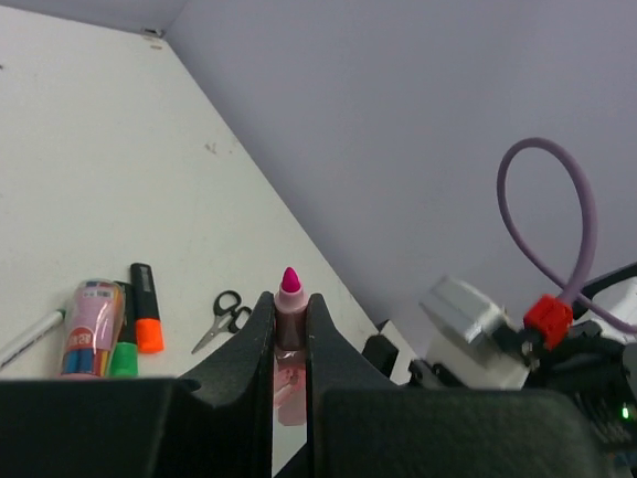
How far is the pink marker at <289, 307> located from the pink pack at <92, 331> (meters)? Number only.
0.305
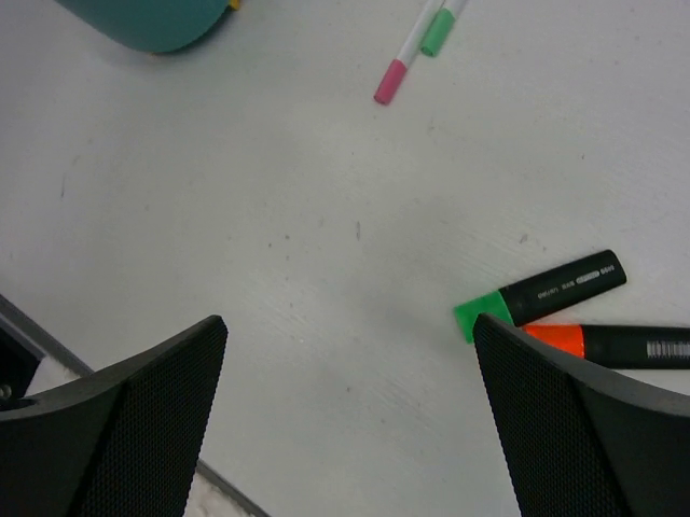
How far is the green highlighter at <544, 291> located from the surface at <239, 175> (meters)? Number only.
0.242
